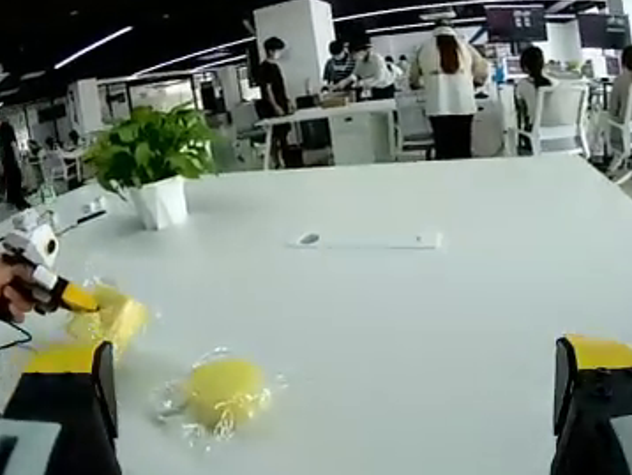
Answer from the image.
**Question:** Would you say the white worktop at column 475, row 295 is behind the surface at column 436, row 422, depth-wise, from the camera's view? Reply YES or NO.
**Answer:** YES

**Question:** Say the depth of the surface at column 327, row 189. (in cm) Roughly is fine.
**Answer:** 103

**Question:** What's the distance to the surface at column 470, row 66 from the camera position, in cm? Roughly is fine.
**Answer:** 234

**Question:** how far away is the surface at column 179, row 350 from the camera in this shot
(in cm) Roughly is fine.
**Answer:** 46

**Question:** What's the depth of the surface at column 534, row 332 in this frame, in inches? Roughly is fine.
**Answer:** 14

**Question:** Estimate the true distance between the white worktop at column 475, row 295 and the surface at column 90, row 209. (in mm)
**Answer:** 1313

